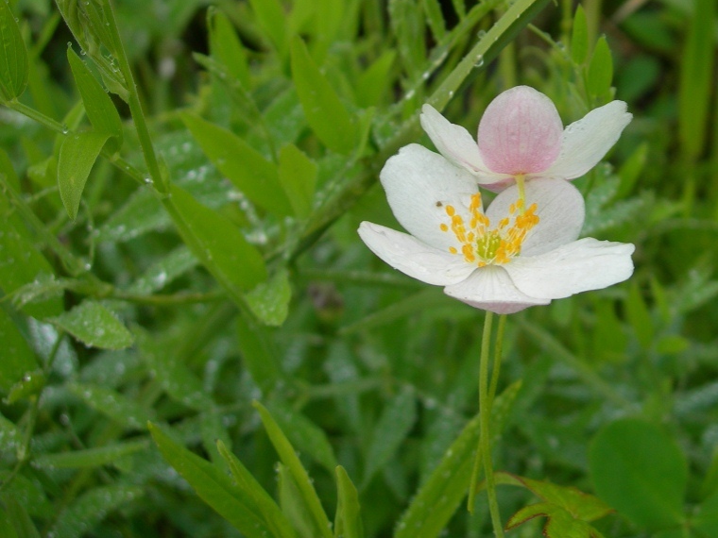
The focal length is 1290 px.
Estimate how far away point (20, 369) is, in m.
0.212
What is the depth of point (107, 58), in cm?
18.5
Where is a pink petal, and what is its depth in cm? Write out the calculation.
Location: (492, 292)
Edges: (449, 284), (546, 303)
Apparent size = sqrt((546 - 449)**2 + (303 - 284)**2) = 99 px
Real size ~ 1.4 cm
Depth = focal length * real size / apparent size = 1290 * 1.4 / 99 = 18.2 cm
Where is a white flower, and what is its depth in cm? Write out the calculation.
Location: (490, 238)
Edges: (360, 225), (629, 275)
Apparent size = sqrt((629 - 360)**2 + (275 - 225)**2) = 274 px
Real size ~ 4.1 cm
Depth = focal length * real size / apparent size = 1290 * 4.1 / 274 = 19.3 cm
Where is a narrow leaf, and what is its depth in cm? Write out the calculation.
Location: (321, 104)
Edges: (293, 40), (347, 153)
Apparent size = sqrt((347 - 293)**2 + (153 - 40)**2) = 125 px
Real size ~ 2.1 cm
Depth = focal length * real size / apparent size = 1290 * 2.1 / 125 = 21.7 cm
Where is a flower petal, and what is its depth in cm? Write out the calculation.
Location: (572, 269)
Edges: (511, 279), (631, 258)
Apparent size = sqrt((631 - 511)**2 + (279 - 258)**2) = 122 px
Real size ~ 1.7 cm
Depth = focal length * real size / apparent size = 1290 * 1.7 / 122 = 18.0 cm
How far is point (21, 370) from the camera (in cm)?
21.2
